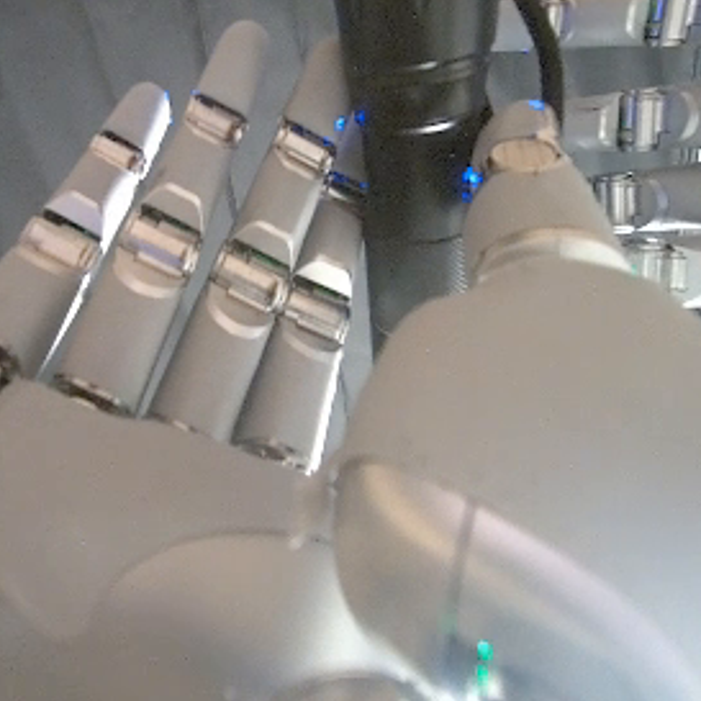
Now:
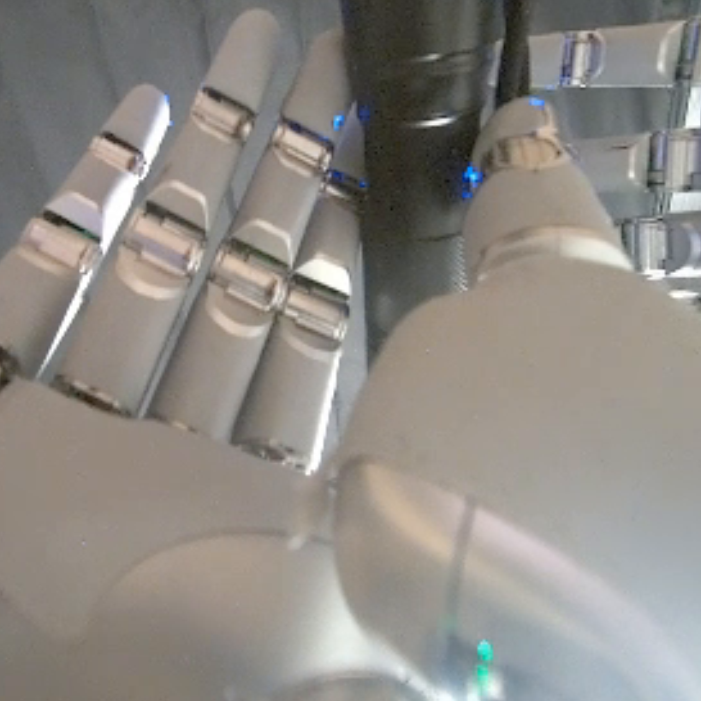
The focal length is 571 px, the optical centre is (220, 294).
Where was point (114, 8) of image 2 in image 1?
[109, 16]
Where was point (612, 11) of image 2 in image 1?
out of view
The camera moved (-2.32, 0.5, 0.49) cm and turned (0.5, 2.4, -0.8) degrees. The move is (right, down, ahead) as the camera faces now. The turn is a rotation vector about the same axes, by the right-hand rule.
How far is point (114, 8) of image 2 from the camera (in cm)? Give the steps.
Same point in image 1: (109, 16)
Lens distortion: small, but non-square pixels can throw off triangulation
Estimated depth ≈ 48.9 cm
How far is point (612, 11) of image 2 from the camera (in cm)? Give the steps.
Same point in image 1: out of view, so can't triangulate
Estimated depth ≈ 75.9 cm
